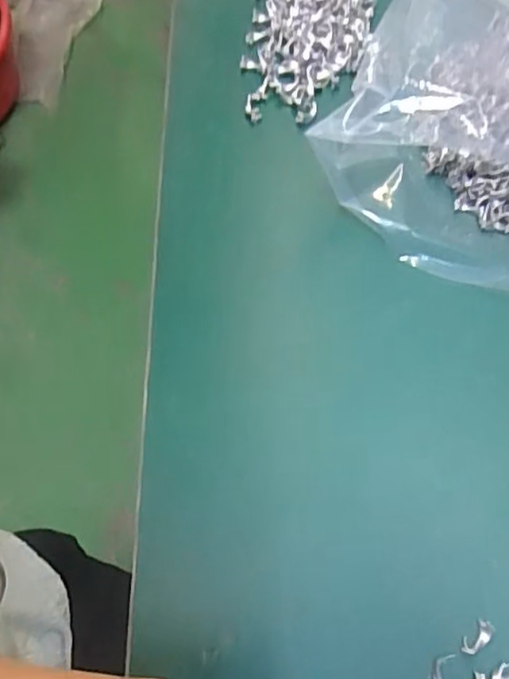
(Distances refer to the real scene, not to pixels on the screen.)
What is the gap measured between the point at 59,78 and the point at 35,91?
68 millimetres

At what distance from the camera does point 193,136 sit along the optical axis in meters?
0.44

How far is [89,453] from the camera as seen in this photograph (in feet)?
3.77

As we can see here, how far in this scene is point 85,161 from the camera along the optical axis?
4.769 ft

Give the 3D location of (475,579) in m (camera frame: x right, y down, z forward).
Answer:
(0.111, 0.121, 0.280)

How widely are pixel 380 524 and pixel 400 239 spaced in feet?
0.58

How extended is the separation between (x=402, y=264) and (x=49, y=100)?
142.5 centimetres

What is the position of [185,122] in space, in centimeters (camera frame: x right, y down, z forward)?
(-4.3, -14.1, 45.0)

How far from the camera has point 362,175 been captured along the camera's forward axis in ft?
1.28

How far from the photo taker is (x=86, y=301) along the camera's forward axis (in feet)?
4.20

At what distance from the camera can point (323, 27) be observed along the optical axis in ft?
1.54

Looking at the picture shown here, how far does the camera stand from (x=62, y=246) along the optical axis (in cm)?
132.4

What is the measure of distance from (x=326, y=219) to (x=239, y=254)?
60 mm

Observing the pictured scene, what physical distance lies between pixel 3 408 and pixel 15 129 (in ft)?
2.16

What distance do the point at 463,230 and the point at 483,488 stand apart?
167mm

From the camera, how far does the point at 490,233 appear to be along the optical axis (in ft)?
1.26

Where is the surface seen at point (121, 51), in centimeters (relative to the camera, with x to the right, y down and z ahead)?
(-29.7, -65.3, 159.4)

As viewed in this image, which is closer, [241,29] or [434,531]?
[434,531]

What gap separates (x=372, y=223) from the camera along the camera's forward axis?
0.38m
